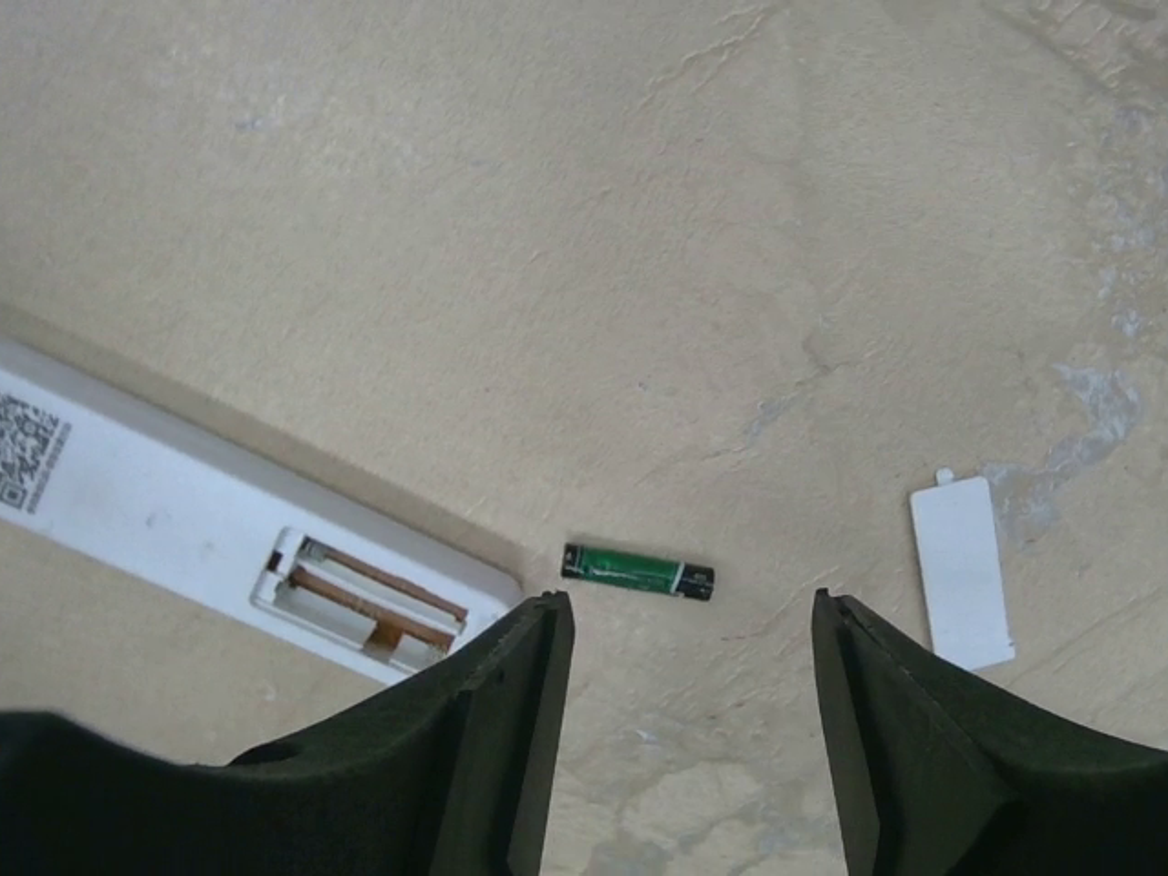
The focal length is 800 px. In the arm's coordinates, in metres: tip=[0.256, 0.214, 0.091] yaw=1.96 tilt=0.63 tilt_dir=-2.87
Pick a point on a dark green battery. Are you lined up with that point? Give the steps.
Dark green battery: at (610, 566)
Spot straight below the gripper: (669, 489)
Offset right in the image ≈ -0.016 m
Offset up in the image ≈ -0.021 m
Image right, in the arm's axes = (cos(yaw), sin(yaw)) = (cos(1.96), sin(1.96)) = (-0.379, 0.925)
Image up, in the arm's axes = (-sin(yaw), cos(yaw)) = (-0.925, -0.379)
Move = offset right × image right + offset up × image up = -0.016 × (-0.379, 0.925) + (-0.021) × (-0.925, -0.379) = (0.025, -0.007) m
Target = tip + move = (0.256, 0.214) + (0.025, -0.007) = (0.281, 0.207) m
Length of the move = √(0.025² + (-0.007)²) = 0.026 m
Lined up (within 0.02 m)? 0.026 ≥ 0.02, so no
